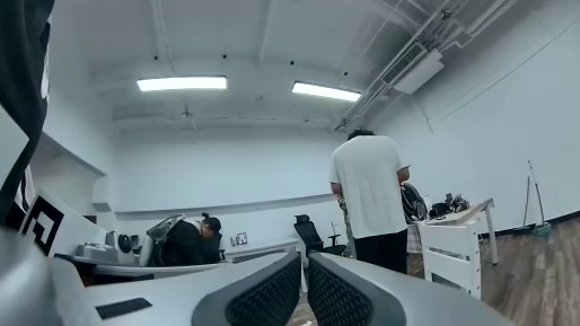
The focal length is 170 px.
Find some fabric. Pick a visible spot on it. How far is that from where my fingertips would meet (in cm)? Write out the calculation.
Where the fingertips would meet: pixel (295, 245), depth ≈ 10.7 cm
Fabric: pixel (365, 165), depth ≈ 103.7 cm
Forward = object depth - fingertip depth = 103.7 - 10.7 = 93.0 cm
Right of the fingertips ≈ 37.7 cm
Down from the fingertips ≈ -5.4 cm
Distance = √(forward² + right² + down²) = √(93.0² + 37.7² + (-5.4)²) = 100.5 cm
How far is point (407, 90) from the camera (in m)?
2.776
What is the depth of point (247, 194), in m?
2.962
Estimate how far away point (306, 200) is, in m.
3.447
